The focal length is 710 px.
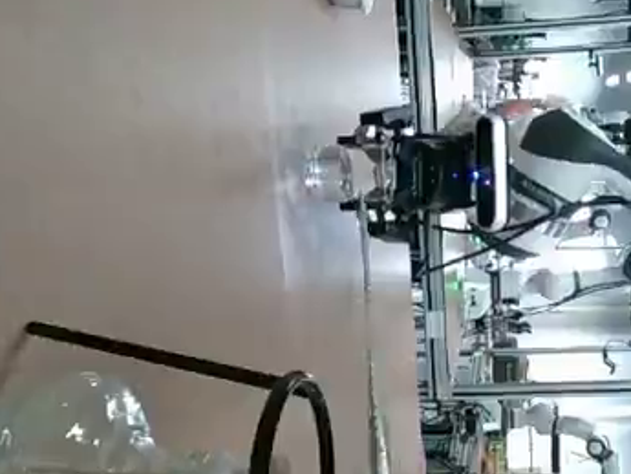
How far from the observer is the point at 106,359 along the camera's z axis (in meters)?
0.357

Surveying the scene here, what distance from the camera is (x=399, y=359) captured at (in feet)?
3.886

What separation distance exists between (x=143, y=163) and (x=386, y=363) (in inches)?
28.85

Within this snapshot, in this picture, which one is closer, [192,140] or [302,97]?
[192,140]

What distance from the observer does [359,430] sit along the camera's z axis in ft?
2.872

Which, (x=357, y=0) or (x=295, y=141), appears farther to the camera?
(x=357, y=0)

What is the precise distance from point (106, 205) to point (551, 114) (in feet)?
1.806

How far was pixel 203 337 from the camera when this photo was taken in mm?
463

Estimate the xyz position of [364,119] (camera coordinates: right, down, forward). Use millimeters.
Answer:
(49, -111, 689)

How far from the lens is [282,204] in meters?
0.630

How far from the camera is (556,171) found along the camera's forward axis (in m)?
0.762

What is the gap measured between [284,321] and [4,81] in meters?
0.352

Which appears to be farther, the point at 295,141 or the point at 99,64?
the point at 295,141

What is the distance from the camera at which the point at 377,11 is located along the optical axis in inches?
43.95

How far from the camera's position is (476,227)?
2.455ft

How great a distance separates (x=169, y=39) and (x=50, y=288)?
187 mm

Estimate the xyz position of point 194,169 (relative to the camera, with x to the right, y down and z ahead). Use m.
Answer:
(-0.074, -0.042, 0.469)

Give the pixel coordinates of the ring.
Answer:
(289, 465)
